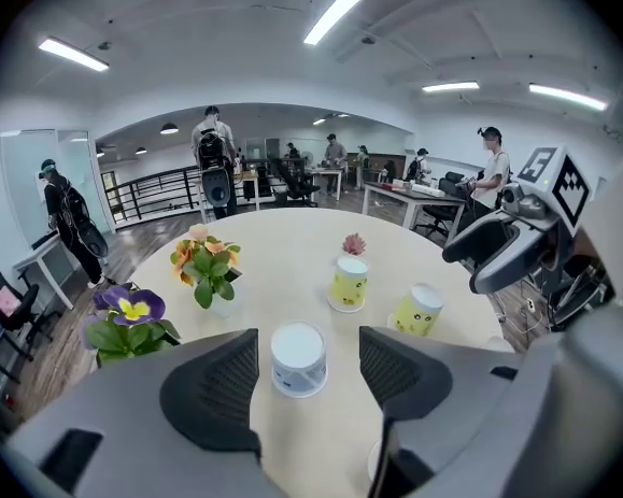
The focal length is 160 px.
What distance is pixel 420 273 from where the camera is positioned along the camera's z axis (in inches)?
14.82

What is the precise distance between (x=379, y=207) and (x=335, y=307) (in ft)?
13.020

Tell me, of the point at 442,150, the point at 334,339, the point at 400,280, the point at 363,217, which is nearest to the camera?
the point at 334,339

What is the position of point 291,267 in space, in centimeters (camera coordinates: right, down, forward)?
(-4.9, 4.4, 38.7)

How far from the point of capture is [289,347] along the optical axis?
0.451 ft

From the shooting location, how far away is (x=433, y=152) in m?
3.597

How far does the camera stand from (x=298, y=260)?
0.414 metres

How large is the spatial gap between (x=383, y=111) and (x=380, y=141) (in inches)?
48.96

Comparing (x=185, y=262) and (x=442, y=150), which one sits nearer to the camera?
(x=185, y=262)

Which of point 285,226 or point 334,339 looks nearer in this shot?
point 334,339

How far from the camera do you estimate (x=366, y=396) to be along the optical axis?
15.3 centimetres

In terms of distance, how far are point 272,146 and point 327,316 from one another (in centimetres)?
487.3

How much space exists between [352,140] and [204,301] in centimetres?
581.1

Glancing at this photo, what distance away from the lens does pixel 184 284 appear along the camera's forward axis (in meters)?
0.307

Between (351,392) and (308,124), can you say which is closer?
(351,392)

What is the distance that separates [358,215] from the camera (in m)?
0.769

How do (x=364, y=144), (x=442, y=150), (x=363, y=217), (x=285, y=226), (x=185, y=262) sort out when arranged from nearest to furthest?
(x=185, y=262)
(x=285, y=226)
(x=363, y=217)
(x=442, y=150)
(x=364, y=144)

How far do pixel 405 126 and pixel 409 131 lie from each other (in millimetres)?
282

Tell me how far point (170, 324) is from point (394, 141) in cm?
606.0

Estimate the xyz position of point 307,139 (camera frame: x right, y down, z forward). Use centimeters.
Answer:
(-12.2, -317.7, 418.0)

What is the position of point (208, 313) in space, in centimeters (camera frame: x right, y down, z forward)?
(-18.6, 11.6, 25.1)

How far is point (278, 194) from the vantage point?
3229 mm

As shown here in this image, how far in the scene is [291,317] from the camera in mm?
260
